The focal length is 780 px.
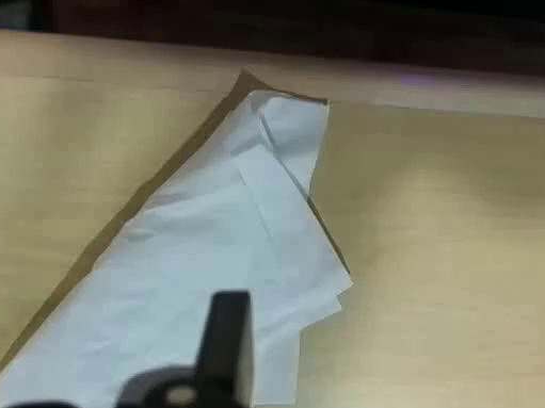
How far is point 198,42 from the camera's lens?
1.227m

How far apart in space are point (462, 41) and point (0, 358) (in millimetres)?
935

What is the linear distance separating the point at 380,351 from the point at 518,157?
15.8 centimetres

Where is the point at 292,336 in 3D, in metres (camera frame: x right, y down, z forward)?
(0.014, 0.088, 0.517)

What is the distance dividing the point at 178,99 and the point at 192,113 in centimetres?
1.2

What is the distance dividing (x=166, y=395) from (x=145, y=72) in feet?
1.314

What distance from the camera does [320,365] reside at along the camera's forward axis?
52.3cm

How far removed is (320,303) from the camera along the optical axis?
1.678 feet

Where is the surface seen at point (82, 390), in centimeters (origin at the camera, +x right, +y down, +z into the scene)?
(-12.2, 12.1, 50.8)

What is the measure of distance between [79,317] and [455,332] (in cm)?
24.8

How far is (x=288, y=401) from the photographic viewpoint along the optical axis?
1.722 ft

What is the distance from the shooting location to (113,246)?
0.500 meters

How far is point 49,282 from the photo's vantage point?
1.674ft

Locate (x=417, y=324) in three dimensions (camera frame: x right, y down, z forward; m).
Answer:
(0.098, 0.082, 0.520)

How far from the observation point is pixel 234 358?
12.8 cm

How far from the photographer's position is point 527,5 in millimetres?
1225

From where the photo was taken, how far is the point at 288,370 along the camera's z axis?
52.1cm

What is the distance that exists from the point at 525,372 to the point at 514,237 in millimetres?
96
